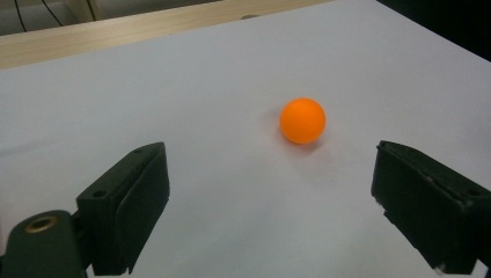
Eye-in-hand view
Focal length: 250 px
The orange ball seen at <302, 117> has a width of 3.8 cm.
